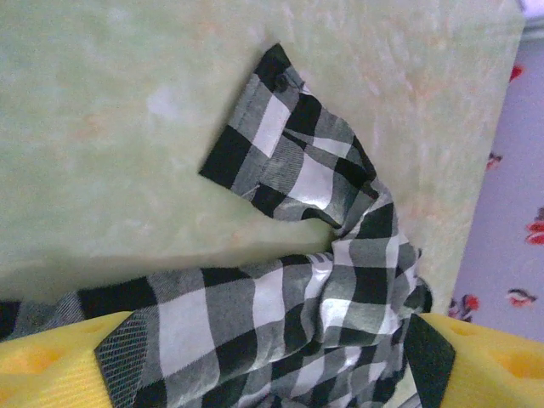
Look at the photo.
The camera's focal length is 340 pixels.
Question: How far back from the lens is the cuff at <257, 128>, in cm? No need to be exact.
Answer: I'd estimate 23 cm.

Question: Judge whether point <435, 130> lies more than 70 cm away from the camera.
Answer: No

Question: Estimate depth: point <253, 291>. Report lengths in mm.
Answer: Roughly 242 mm from the viewpoint.

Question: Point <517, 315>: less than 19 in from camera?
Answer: No

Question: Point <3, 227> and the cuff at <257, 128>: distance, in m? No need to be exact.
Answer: Straight line: 0.15 m.

